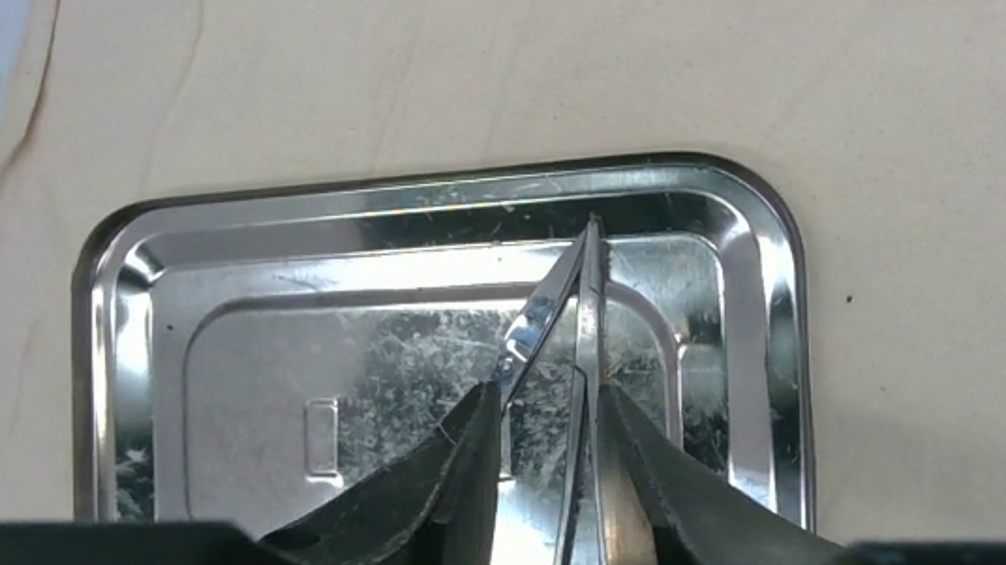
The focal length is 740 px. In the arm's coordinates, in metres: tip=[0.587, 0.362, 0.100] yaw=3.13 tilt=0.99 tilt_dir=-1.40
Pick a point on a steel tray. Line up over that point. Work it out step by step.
Steel tray: pixel (273, 340)
Where the gripper would land: (611, 395)
Error right in the picture ≈ -0.113 m
Error up in the picture ≈ 0.018 m
Picture right, in the arm's axes = (cos(yaw), sin(yaw)) = (cos(3.13), sin(3.13)) = (-1.000, 0.012)
Picture up, in the arm's axes = (-sin(yaw), cos(yaw)) = (-0.012, -1.000)
Move = error right · picture right + error up · picture up = -0.113 · (-1.000, 0.012) + 0.018 · (-0.012, -1.000) = (0.113, -0.019) m
Target = tip + move = (0.587, 0.362) + (0.113, -0.019) = (0.700, 0.343) m
Length of the move = √(0.113² + (-0.019)²) = 0.115 m
Lined up already (within 0.02 m)? 0.115 ≥ 0.02, so no
